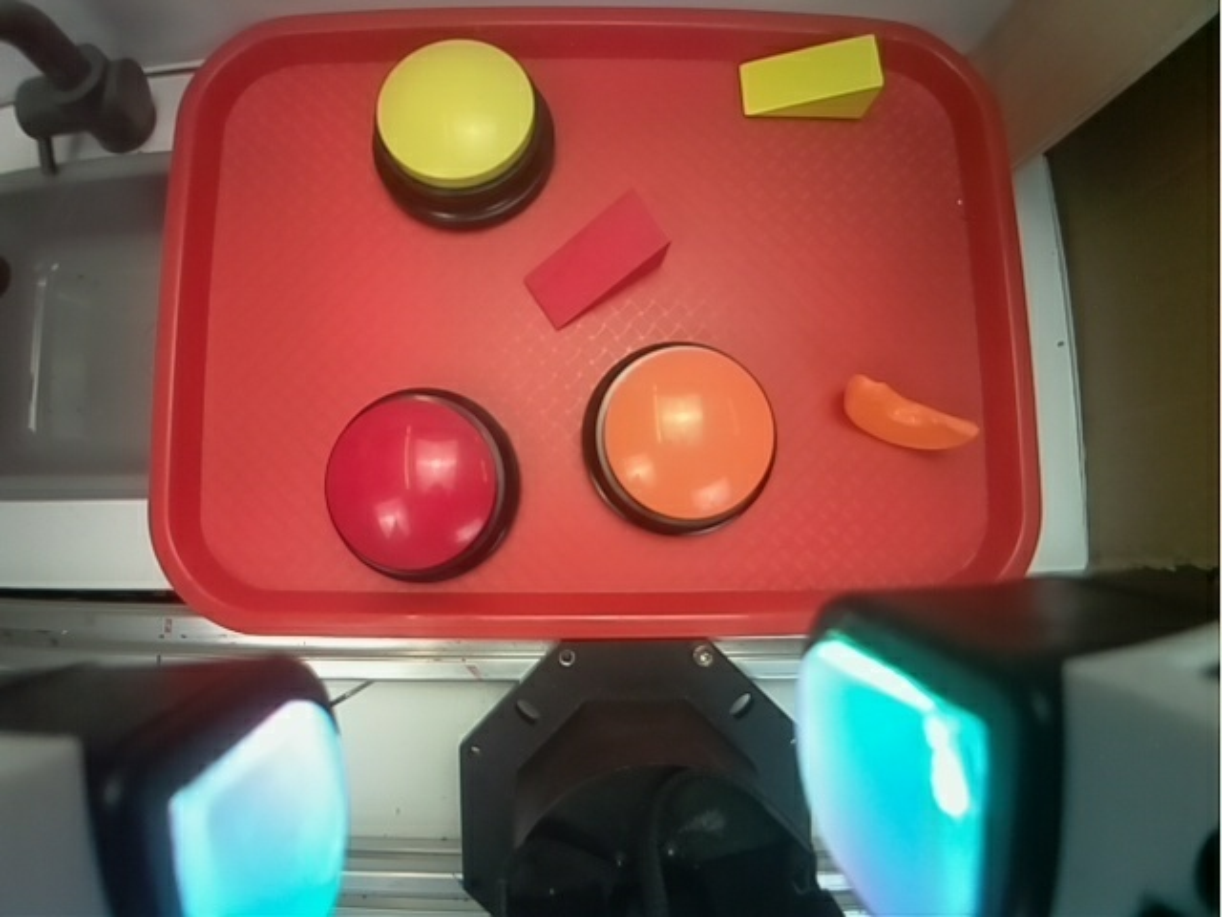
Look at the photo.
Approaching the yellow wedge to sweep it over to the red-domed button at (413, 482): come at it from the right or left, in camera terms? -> right
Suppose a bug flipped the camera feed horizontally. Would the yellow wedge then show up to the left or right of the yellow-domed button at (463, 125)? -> left
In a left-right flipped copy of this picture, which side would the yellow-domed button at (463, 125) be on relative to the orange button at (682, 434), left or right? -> right
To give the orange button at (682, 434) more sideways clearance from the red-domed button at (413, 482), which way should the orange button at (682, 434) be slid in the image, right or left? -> right
